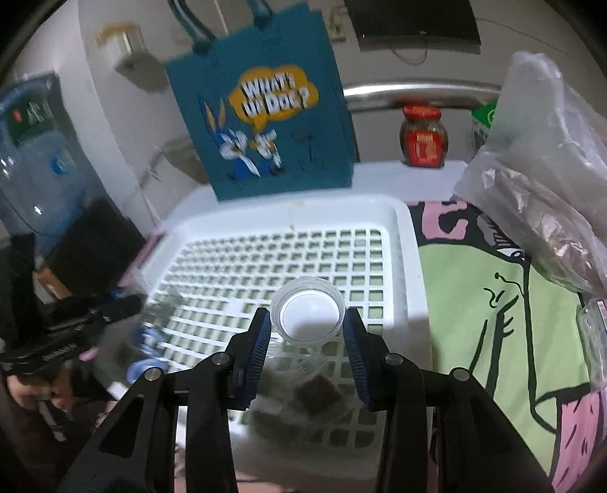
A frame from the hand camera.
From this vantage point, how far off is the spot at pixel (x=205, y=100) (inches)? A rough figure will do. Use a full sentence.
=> Looking through the camera, the spot at pixel (x=205, y=100) is about 12 in away.
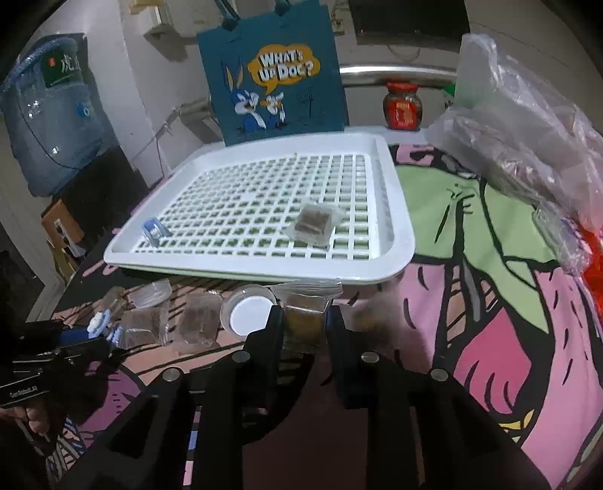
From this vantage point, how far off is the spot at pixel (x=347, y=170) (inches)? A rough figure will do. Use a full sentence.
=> Looking through the camera, the spot at pixel (x=347, y=170) is about 10 in away.
